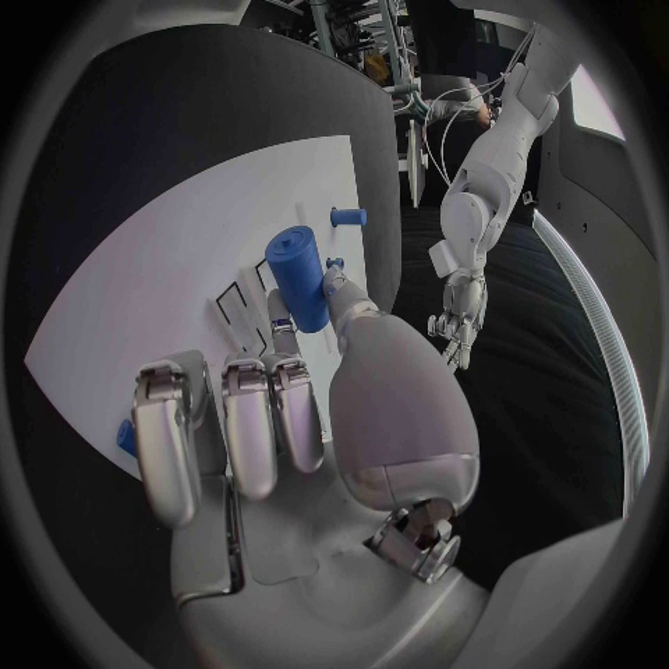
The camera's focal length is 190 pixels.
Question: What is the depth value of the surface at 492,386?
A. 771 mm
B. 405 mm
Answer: A

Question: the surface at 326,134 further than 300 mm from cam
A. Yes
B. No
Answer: B

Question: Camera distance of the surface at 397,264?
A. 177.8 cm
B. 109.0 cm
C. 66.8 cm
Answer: C

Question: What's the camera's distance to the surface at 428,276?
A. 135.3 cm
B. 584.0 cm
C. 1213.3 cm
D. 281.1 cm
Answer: A

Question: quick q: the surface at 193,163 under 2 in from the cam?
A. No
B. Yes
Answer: A

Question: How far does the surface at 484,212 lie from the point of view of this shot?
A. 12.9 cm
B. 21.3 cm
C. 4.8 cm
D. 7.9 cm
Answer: B

